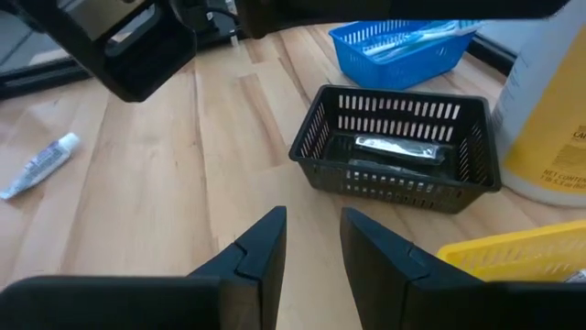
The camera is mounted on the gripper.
How far are you from the white tube near <51, 157>? Measure from the fingertips.
38.0 cm
Tell me how far into the scene the yellow bin near <536, 255> sits, measured from the camera.
18.3 cm
how far left-right is the black bin near <446, 119> relative to the hand
right: 14.0 cm
remaining TCP advance to the black bin near <446, 119>?
18.9 cm
Do we move right or left to line up with the yellow bin near <536, 255>?
right
